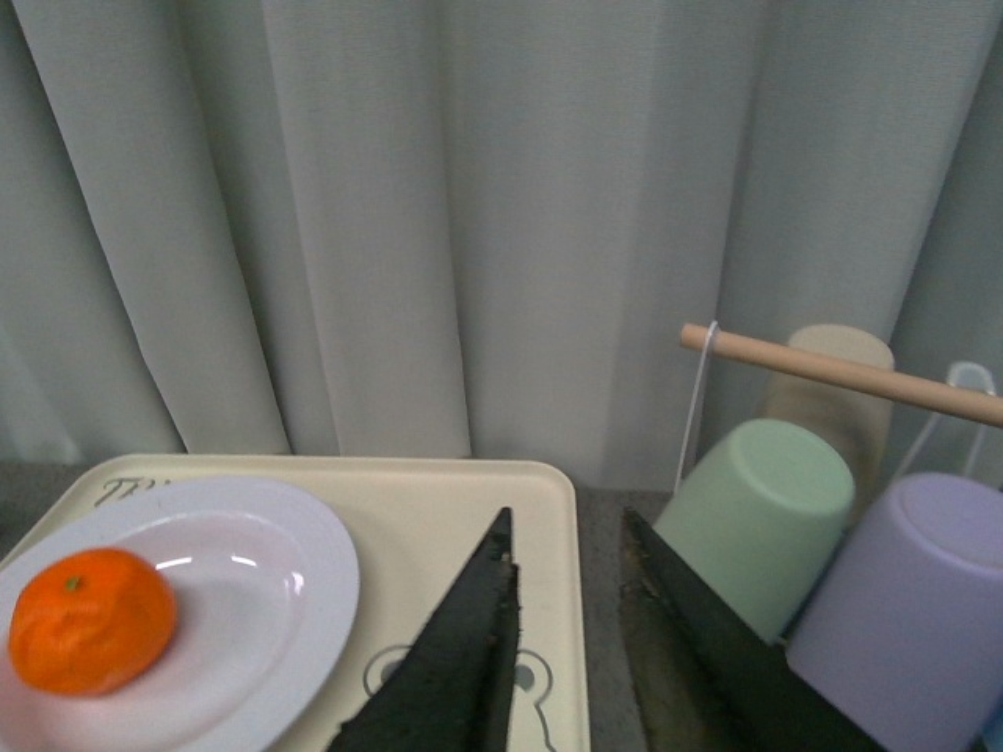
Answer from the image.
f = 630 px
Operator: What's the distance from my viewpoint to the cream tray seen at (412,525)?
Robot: Estimated at 44.9 cm.
